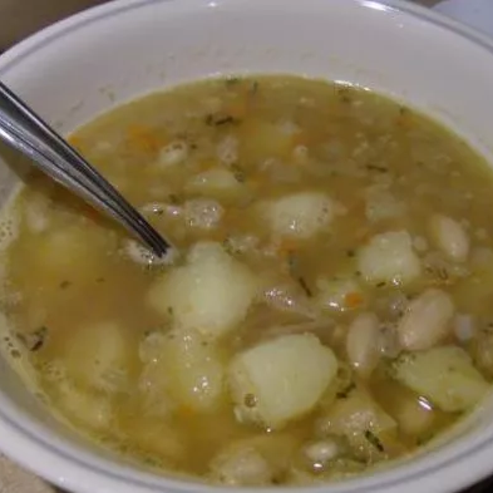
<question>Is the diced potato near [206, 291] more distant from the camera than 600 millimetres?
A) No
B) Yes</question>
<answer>A) No</answer>
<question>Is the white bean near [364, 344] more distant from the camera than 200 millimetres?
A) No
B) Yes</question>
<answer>B) Yes</answer>
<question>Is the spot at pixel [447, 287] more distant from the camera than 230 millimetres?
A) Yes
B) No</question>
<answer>A) Yes</answer>
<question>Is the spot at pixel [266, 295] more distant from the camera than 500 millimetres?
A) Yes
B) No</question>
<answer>B) No</answer>
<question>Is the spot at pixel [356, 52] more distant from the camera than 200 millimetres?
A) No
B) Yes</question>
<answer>B) Yes</answer>
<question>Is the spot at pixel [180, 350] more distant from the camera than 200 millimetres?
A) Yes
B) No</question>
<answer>A) Yes</answer>
